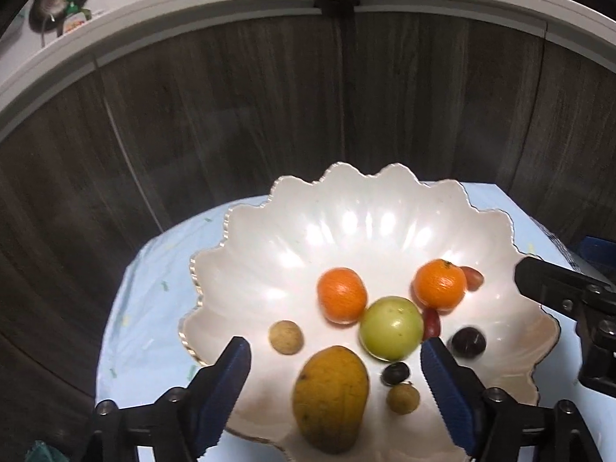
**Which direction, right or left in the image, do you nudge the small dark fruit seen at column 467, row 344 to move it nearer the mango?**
left

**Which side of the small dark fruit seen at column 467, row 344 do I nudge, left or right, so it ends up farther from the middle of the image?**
left

